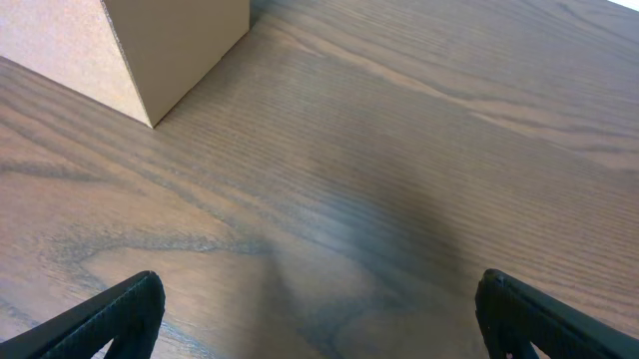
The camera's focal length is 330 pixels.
**Question:** Tell me how far into the scene the spot at (240, 53) sits, measured from the camera.
[A] 0.28 meters
[B] 0.16 meters
**Answer:** [A] 0.28 meters

**Question:** How far off is the spot at (554, 262) from whoever took this picture?
[A] 0.46 meters
[B] 0.23 meters
**Answer:** [B] 0.23 meters

**Question:** which of the spot at (60, 329) and the spot at (79, 186) does the camera see from farther away
[A] the spot at (60, 329)
[B] the spot at (79, 186)
**Answer:** [B] the spot at (79, 186)

